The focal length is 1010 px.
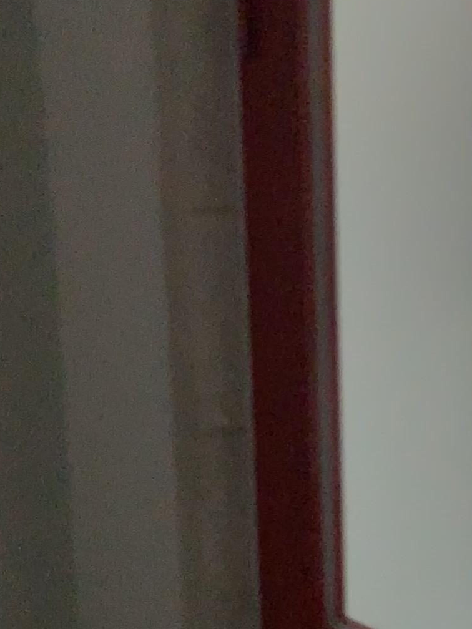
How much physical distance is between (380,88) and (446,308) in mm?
409

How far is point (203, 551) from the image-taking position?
1.48 meters

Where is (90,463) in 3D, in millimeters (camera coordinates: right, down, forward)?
(-249, 256, 1746)

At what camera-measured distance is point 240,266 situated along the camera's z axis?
1.39 meters

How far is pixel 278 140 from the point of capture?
1324 mm

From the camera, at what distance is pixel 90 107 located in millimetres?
1623

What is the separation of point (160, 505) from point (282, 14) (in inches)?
29.0

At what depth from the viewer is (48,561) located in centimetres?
179

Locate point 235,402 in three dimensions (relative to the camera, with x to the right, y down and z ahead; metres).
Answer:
(0.00, 0.12, 1.41)

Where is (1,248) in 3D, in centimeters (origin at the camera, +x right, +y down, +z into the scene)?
(-39, -11, 170)

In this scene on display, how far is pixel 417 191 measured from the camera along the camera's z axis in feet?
5.76

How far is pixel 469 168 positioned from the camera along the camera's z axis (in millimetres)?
1831

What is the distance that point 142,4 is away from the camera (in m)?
1.39

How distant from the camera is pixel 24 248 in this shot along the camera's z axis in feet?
5.66
